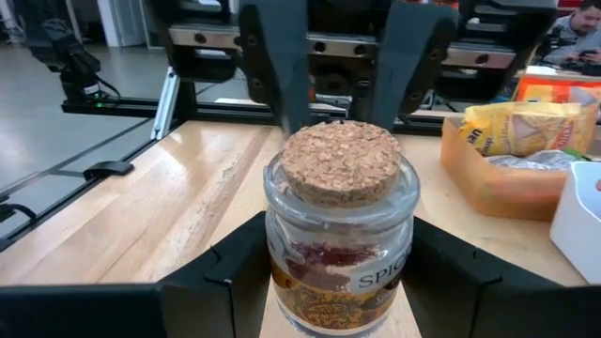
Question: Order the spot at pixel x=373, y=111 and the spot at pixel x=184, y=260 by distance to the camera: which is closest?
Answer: the spot at pixel x=373, y=111

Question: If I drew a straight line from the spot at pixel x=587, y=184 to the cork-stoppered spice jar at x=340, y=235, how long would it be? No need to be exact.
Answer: 37 centimeters

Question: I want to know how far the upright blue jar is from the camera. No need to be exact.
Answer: I can't find the upright blue jar in this picture.

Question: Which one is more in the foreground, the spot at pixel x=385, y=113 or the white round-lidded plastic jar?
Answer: I can't find the white round-lidded plastic jar in this picture.

